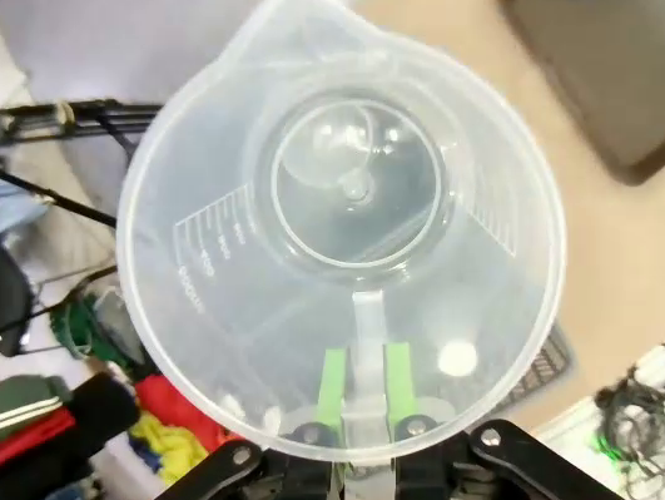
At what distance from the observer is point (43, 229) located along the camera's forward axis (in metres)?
1.77

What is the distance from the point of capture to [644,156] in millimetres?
459

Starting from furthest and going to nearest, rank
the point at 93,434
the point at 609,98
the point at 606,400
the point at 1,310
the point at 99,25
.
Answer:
the point at 99,25 → the point at 1,310 → the point at 93,434 → the point at 606,400 → the point at 609,98

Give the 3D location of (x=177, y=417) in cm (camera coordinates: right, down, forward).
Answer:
(-56.1, 60.7, 150.6)

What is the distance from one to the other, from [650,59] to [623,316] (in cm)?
33.3

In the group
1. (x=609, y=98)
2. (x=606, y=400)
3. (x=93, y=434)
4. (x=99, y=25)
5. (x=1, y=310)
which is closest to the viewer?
(x=609, y=98)

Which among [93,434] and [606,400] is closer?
[606,400]

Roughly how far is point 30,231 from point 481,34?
205.6 cm

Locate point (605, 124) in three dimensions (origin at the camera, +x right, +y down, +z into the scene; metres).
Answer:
(0.328, -0.150, 0.464)

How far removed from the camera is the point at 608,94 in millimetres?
455

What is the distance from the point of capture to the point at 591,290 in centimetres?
51.3

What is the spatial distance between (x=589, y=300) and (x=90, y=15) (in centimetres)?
195.9

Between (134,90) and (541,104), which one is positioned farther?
(134,90)

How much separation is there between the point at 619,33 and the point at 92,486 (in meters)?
1.61

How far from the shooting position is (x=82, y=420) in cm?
118.9

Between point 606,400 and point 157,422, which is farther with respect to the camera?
point 157,422

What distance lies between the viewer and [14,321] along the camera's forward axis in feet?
4.50

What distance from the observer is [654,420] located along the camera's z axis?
635 mm

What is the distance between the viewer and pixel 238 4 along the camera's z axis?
1.39 meters

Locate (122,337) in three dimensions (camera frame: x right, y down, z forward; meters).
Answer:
(-0.782, 0.326, 1.550)

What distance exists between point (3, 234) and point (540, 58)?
1.82m

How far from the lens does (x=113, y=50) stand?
60.40 inches

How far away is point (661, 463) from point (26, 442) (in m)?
1.49
